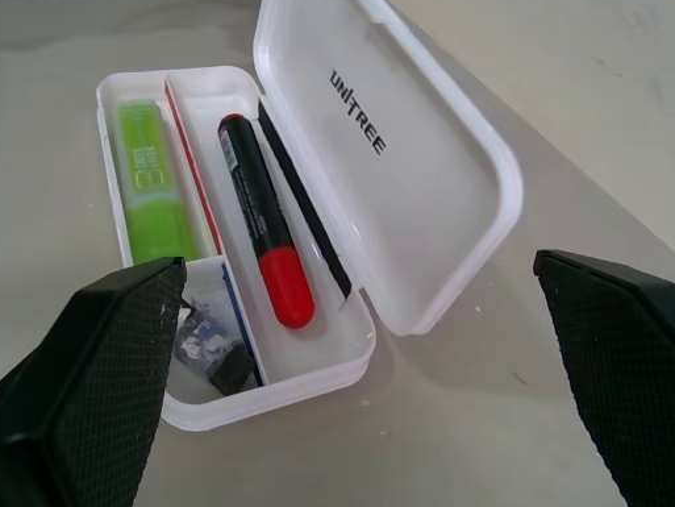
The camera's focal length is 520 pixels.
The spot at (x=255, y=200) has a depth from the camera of 25 cm.
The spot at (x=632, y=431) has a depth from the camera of 7 cm.
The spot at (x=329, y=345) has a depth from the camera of 22 cm.
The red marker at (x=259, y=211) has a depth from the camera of 24 cm.
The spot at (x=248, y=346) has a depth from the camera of 21 cm.
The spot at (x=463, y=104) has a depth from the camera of 17 cm.
